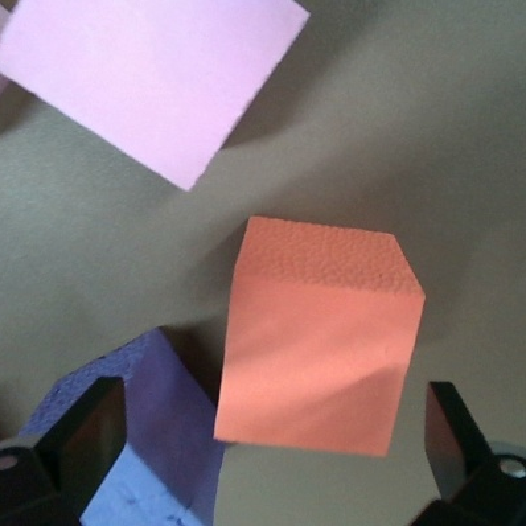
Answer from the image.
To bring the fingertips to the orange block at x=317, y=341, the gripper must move 1 cm right, 2 cm up and 0 cm back.
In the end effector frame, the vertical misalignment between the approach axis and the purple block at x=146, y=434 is 2 cm down.
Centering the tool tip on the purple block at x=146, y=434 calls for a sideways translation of 5 cm left.
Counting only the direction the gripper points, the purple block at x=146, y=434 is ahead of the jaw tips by 2 cm.
